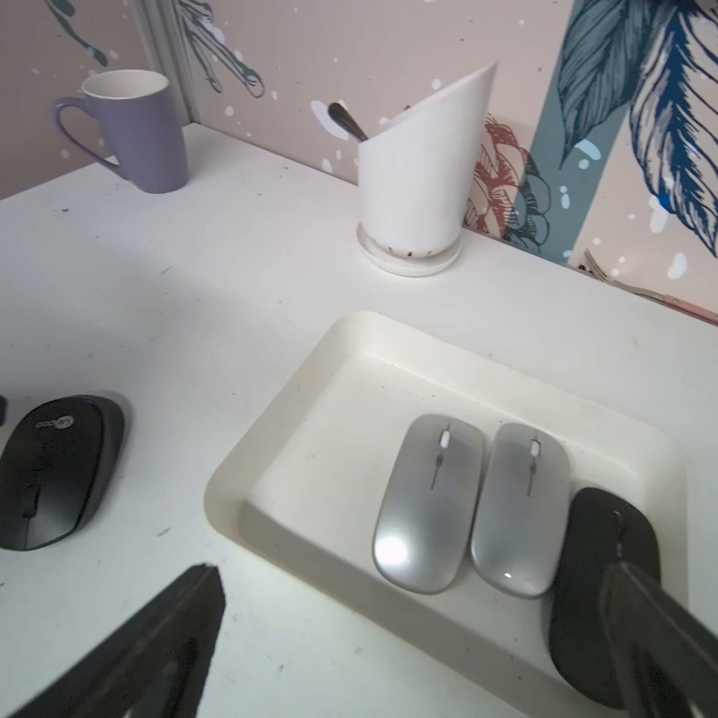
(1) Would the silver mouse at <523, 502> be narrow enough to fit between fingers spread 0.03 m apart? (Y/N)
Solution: N
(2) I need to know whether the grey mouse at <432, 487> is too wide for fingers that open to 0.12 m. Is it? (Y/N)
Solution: N
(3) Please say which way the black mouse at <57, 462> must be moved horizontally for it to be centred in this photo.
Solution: right
